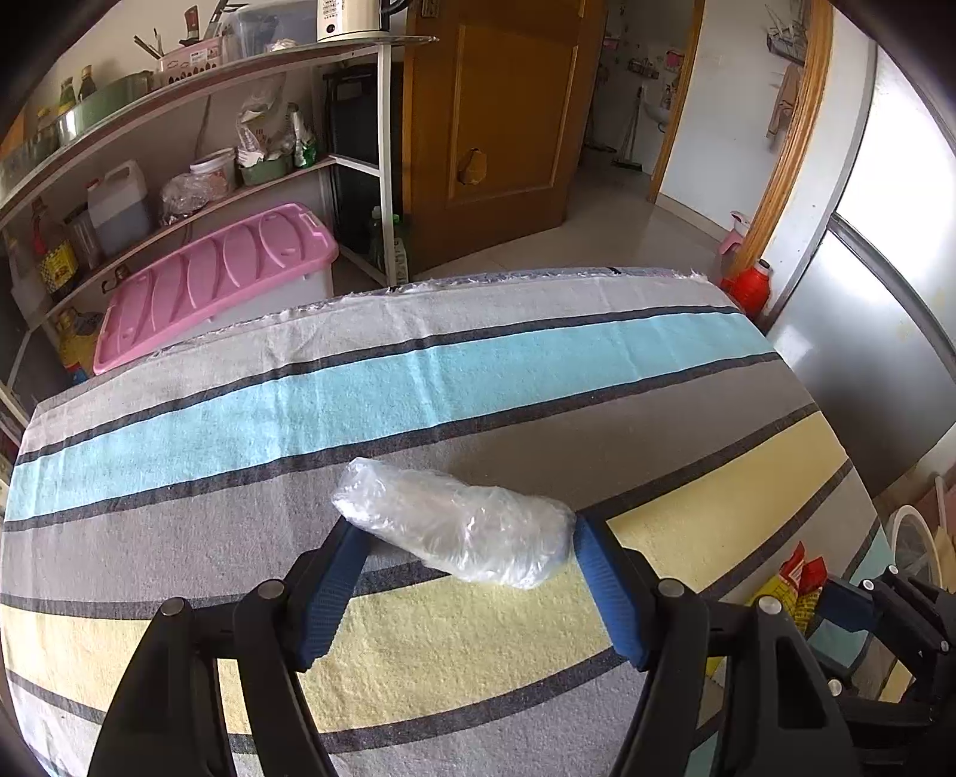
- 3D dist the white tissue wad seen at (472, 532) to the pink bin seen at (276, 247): 71.1cm
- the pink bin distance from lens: 58.1cm
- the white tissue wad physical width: 2.7cm
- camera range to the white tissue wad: 10.3cm
